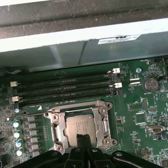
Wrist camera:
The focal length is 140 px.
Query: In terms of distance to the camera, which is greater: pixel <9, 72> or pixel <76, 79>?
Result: pixel <76, 79>
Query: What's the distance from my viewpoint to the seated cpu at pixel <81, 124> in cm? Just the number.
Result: 19.7
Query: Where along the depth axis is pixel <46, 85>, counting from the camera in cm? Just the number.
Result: 20.1
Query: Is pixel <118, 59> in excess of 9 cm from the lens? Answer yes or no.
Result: yes
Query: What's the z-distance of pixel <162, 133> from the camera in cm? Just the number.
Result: 21.7
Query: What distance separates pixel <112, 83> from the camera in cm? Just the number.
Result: 20.3
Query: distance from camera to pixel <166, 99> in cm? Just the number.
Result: 21.9
